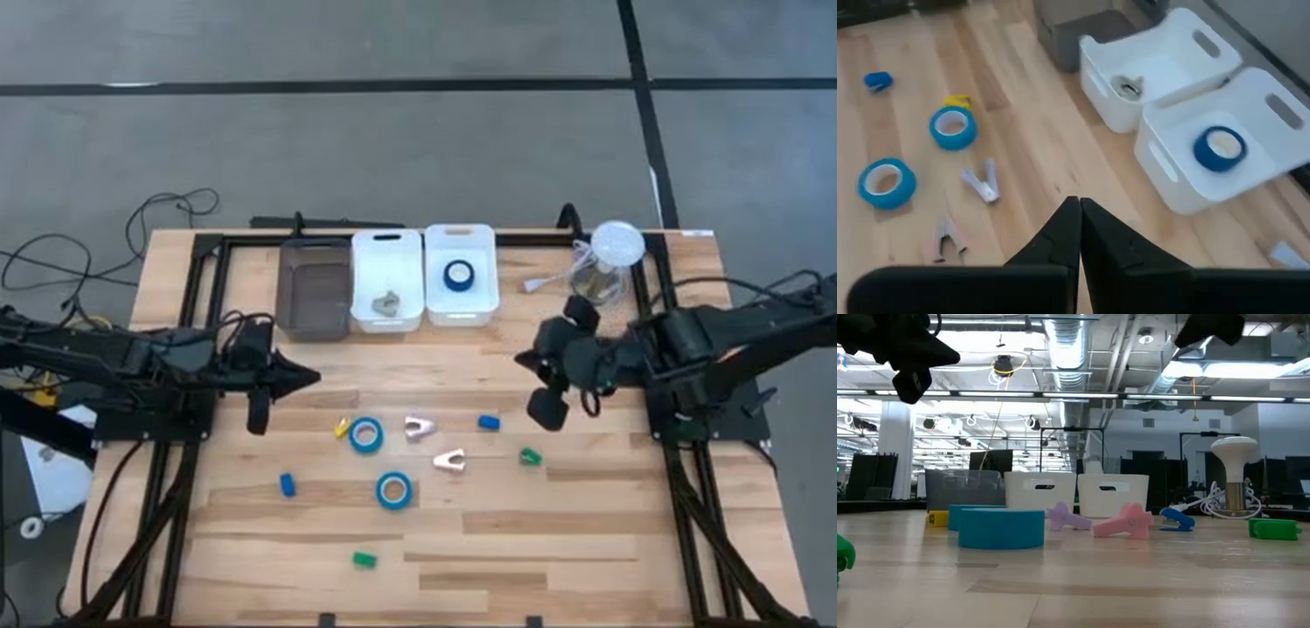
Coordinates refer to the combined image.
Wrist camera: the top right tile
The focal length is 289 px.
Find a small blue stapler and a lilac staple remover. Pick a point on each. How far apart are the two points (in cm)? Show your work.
Small blue stapler: pixel (879, 83), depth ≈ 44.3 cm
Lilac staple remover: pixel (982, 184), depth ≈ 36.4 cm
Offset in the image plane ≈ 23.5 cm
Depth offset = 44.3 − 36.4 = 7.9 cm
Straight-line distance = √(offset in the image plane² + depth offset²) = √(23.5² + 7.9²) = 24.8 cm
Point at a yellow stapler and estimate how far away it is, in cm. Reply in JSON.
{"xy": [958, 100], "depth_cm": 43.0}
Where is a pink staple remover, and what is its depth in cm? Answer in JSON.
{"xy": [949, 233], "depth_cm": 33.4}
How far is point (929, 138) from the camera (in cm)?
41.3
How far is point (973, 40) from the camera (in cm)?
51.4
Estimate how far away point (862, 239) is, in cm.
34.2
